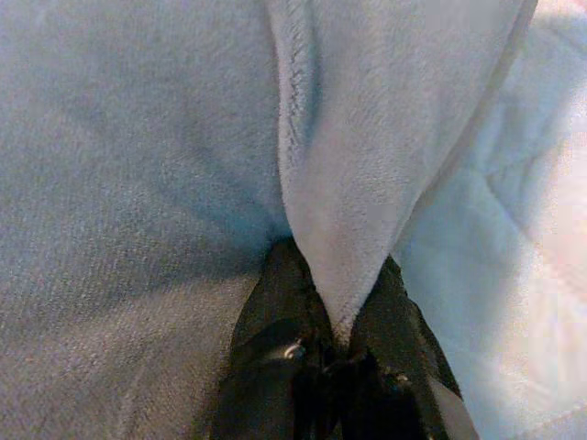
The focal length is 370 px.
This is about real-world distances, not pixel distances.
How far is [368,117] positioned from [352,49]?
0.013 m

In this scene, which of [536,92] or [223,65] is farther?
[536,92]

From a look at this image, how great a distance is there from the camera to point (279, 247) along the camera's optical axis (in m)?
0.082

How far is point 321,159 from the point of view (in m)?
0.070

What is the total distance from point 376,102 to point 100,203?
0.053 meters

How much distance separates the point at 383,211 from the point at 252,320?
30mm

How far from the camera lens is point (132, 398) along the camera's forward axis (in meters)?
0.069

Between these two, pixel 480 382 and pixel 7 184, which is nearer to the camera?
pixel 7 184

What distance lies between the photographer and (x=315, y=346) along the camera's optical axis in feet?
0.197

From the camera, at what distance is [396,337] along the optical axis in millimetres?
61

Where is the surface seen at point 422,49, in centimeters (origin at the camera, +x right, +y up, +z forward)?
(2.4, 3.1, 6.9)

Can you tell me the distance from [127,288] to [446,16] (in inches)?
3.17

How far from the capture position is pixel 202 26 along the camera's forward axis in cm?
6.6

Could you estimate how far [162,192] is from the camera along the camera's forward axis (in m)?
0.071

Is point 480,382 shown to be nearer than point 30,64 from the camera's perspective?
No

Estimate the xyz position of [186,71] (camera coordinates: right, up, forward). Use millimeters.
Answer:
(-20, 27, 68)

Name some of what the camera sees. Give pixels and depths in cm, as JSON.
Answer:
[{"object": "grey fabric", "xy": [334, 210], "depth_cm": 6.9}]

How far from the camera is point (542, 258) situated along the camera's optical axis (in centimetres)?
14.1
